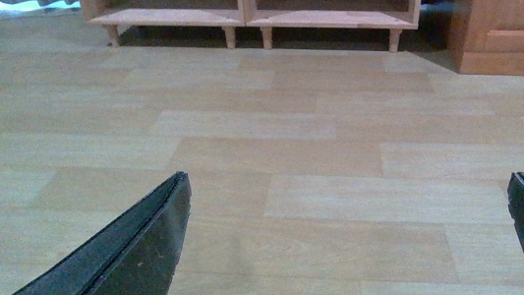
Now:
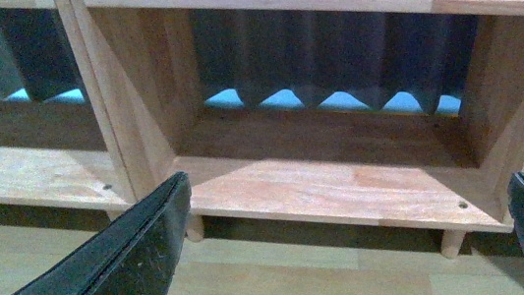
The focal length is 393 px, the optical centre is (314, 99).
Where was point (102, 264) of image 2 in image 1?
on the gripper
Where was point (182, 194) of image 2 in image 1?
on the gripper
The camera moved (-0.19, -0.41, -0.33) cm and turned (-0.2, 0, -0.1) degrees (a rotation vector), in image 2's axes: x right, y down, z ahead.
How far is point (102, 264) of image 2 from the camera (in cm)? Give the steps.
In image 1: it moves with the camera, so can't triangulate
Estimated depth ~ 6.8 cm
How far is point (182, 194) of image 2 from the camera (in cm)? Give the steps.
In image 1: it moves with the camera, so can't triangulate
Estimated depth ~ 9.6 cm
